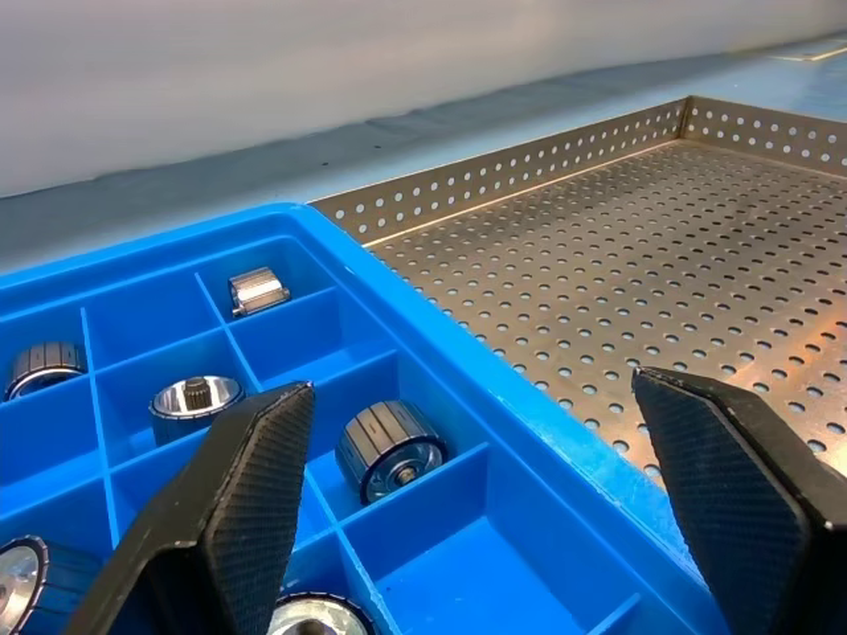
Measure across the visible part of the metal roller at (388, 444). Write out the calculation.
Physical size ≈ 3.1 cm
Edge pixels: (343, 470), (428, 423)
Size in pixels = √((428 - 343)² + (470 - 423)²) = 97 px
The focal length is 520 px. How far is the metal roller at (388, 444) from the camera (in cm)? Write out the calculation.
Depth = focal length × physical size / size in pixels = 520 × 3.1 / 97 = 16.6 cm
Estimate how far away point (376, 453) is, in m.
0.156
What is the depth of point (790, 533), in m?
0.061
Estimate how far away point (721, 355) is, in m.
0.238
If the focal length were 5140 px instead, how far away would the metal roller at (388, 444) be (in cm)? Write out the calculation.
Depth = focal length × physical size / size in pixels = 5140 × 3.1 / 97 = 164.3 cm
